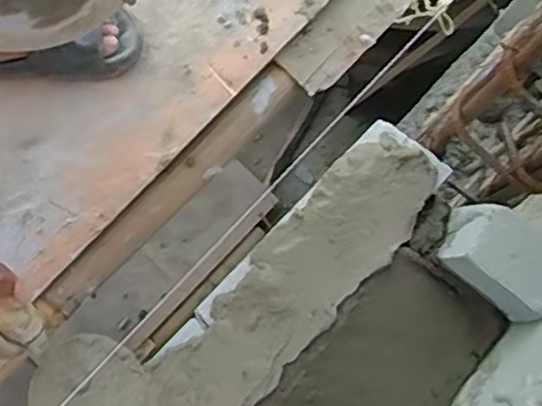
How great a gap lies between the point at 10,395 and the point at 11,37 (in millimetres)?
2077

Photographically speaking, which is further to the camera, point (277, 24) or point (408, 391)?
point (277, 24)

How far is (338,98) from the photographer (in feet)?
9.232

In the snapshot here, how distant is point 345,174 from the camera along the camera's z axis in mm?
545

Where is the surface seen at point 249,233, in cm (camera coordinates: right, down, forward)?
(-8.3, 11.4, 255.7)

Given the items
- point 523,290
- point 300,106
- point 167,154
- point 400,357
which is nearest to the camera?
point 523,290

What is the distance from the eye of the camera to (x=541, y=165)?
0.492 m

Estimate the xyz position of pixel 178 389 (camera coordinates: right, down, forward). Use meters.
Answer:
(-0.070, 0.140, 0.508)

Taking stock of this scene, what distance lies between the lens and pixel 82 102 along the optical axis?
0.871 m

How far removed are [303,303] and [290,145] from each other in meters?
2.312

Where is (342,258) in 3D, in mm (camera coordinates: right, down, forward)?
(56, 44, 536)

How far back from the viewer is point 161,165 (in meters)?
0.846

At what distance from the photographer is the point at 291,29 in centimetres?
89.8

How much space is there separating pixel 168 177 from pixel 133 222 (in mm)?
74

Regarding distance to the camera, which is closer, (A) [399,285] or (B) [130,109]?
(A) [399,285]

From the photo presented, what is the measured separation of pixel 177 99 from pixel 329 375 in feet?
1.543

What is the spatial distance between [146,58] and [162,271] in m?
1.790

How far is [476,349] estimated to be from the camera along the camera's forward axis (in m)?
0.518

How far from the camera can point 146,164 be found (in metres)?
0.845

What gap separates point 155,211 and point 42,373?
41.1 centimetres

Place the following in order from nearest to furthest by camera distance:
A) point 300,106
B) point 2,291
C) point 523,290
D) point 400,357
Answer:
point 2,291 → point 523,290 → point 400,357 → point 300,106

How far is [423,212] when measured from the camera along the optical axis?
0.554 meters

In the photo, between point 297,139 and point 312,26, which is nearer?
point 312,26
